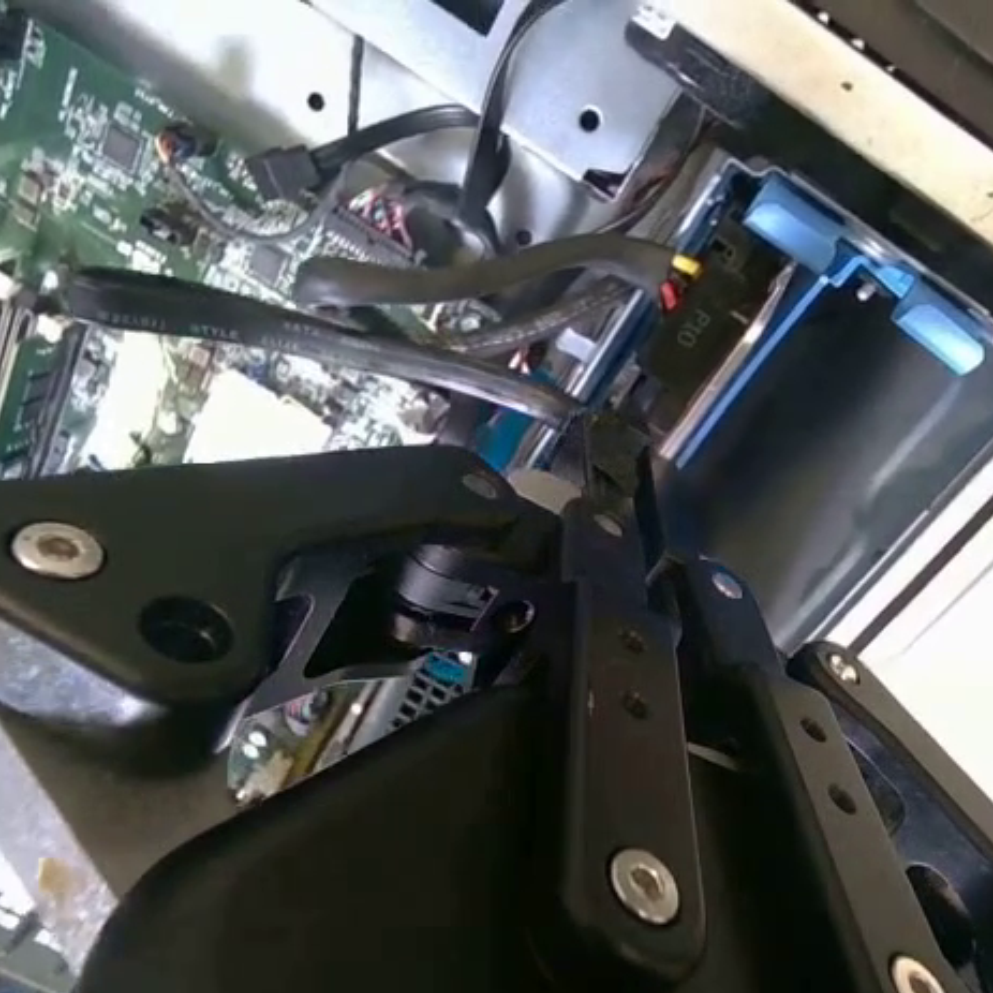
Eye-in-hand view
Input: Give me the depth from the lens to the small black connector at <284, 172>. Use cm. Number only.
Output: 25.6
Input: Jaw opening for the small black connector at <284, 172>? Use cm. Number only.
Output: 2.0
